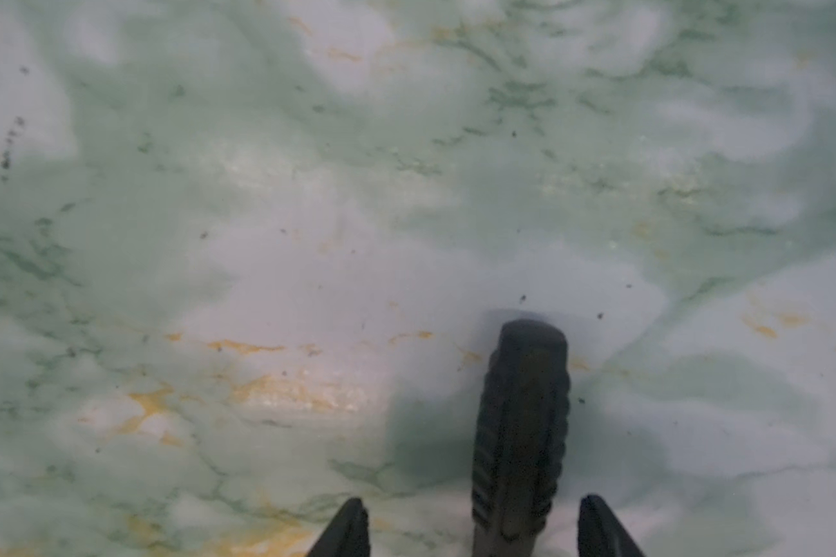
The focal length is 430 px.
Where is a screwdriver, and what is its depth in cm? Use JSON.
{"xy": [523, 404], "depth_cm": 8.8}
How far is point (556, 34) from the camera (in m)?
0.09
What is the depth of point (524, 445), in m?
0.09
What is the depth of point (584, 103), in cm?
8.9
